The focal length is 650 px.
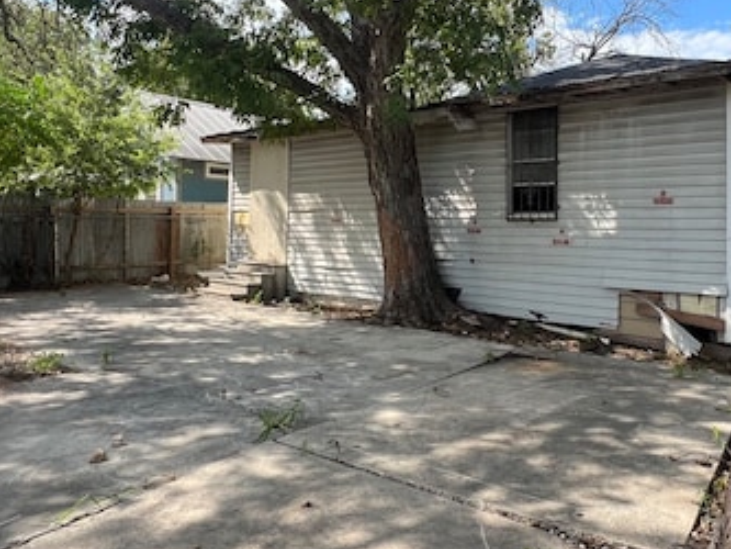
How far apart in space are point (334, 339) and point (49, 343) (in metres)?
3.07

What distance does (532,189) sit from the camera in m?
8.26

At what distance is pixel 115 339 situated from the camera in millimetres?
8141

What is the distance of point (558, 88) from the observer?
730 cm

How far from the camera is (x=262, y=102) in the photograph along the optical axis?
8266 mm

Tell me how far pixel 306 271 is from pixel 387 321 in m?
3.04

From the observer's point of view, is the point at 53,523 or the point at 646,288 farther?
the point at 646,288

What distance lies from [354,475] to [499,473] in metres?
0.79

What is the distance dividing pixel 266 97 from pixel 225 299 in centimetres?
473

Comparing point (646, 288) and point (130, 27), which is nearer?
point (646, 288)

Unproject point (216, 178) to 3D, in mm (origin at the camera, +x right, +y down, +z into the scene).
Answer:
(-4737, -3222, 22310)

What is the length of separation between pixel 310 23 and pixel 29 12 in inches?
515

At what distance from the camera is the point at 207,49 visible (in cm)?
813

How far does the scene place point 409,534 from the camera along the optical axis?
2987 millimetres

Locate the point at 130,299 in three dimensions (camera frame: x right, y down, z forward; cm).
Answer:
(-389, 36, 1205)

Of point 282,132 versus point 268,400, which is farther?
point 282,132

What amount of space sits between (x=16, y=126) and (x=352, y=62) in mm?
8260

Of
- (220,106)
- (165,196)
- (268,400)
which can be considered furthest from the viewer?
(165,196)

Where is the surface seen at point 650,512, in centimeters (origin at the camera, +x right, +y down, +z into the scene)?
(136, 112, 304)

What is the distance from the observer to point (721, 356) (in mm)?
6668

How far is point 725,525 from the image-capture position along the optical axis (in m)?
1.94

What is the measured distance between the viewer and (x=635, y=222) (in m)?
7.25

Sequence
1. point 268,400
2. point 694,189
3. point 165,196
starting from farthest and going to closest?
point 165,196 > point 694,189 > point 268,400
